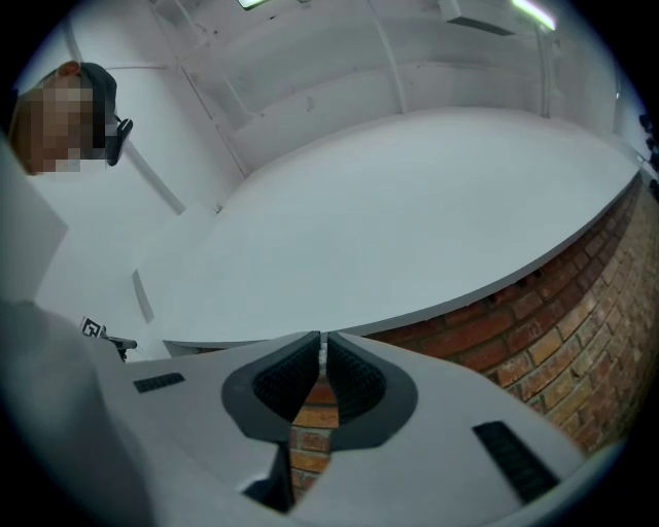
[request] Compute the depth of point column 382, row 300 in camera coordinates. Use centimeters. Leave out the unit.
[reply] 24
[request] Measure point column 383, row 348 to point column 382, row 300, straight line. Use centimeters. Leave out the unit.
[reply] 18
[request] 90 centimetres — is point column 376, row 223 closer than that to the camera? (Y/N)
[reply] Y
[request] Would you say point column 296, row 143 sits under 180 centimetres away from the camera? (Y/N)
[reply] Y
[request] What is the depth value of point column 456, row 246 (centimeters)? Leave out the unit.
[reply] 24
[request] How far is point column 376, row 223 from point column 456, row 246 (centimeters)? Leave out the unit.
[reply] 18
